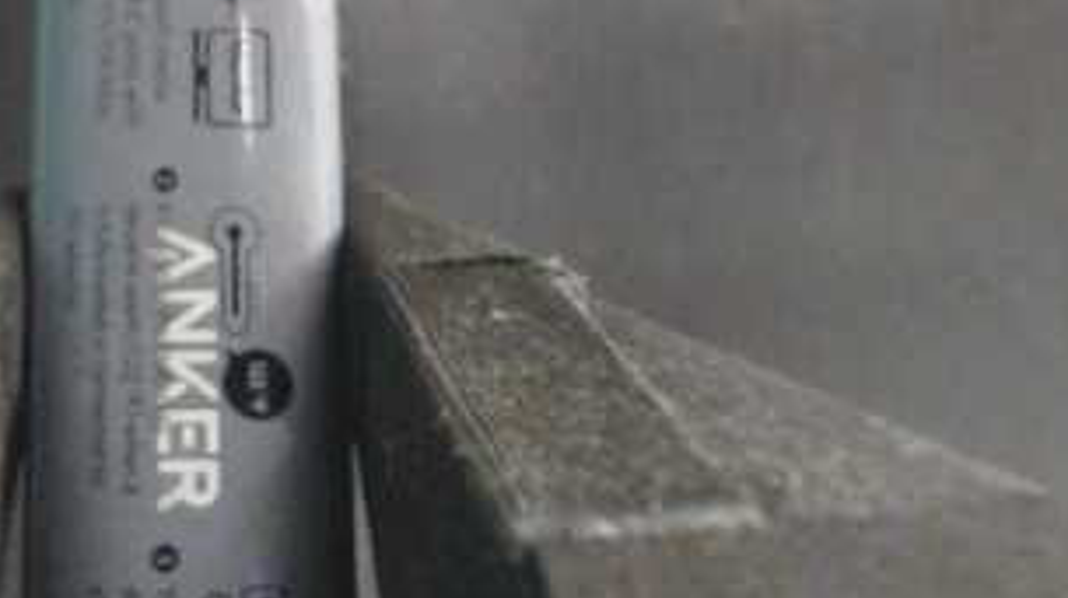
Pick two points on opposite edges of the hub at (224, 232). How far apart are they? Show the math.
Physical size ≈ 2.2 cm
Edges: (29, 232), (341, 232)
Size in pixels = 341 - 29 = 312 px
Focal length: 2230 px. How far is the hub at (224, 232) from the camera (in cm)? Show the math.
Distance = focal length * physical size / size in pixels = 2230 * 2.2 / 312 = 15.7 cm
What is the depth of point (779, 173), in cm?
24.0
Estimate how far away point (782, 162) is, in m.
0.241
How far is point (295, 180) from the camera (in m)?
0.153
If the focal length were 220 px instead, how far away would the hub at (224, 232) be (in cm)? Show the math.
Distance = focal length * physical size / size in pixels = 220 * 2.2 / 312 = 1.6 cm
